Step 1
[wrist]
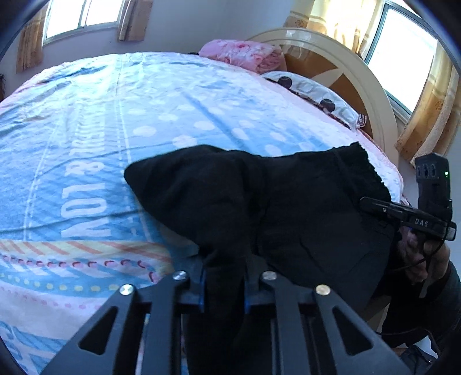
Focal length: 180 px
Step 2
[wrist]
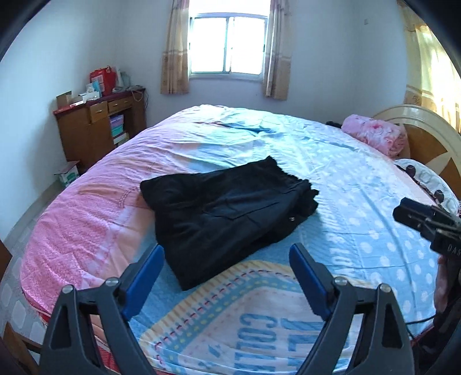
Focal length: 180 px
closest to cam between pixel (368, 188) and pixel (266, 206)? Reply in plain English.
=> That's pixel (266, 206).
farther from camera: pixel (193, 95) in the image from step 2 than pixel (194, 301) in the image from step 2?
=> yes
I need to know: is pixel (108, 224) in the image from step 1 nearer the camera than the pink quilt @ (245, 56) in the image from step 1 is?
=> yes
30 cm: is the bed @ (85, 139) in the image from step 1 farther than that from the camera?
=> no
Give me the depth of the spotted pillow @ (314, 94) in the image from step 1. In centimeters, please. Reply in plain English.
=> 71.5 cm.
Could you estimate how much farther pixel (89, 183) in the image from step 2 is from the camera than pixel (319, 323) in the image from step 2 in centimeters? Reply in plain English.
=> Something like 16.2 cm.
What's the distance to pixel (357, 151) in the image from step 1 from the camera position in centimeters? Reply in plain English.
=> Close to 18.6 cm.
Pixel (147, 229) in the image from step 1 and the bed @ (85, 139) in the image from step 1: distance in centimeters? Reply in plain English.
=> ~15.8 cm
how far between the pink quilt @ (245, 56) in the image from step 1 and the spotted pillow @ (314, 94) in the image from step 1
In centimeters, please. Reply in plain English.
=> 56.1 cm
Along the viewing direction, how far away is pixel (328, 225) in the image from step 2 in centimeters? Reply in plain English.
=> Around 30.0 cm.
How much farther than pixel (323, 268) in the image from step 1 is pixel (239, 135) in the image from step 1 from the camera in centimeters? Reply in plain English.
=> I'd say 12.8 cm.
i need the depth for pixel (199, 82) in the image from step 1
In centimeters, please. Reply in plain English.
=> Roughly 40.3 cm from the viewpoint.
